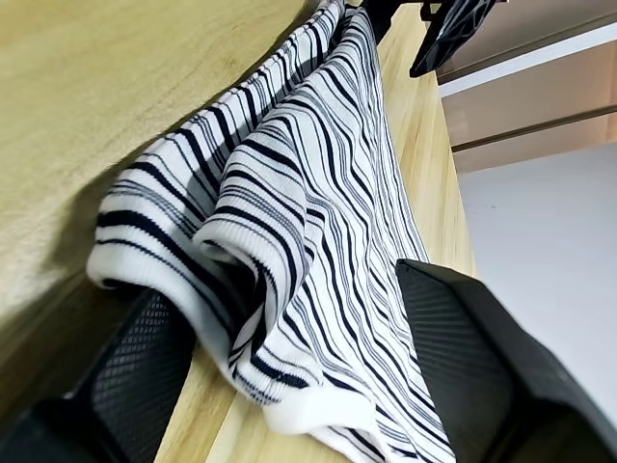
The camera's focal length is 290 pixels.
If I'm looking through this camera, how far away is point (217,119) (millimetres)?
103 millimetres or so.
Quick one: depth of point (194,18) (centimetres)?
10.7 centimetres, roughly.
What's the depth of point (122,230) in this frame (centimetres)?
Depth: 7.0 centimetres.
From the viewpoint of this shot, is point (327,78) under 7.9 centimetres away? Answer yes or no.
no
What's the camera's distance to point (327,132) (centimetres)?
14.0 centimetres.
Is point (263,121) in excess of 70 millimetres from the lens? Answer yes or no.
yes
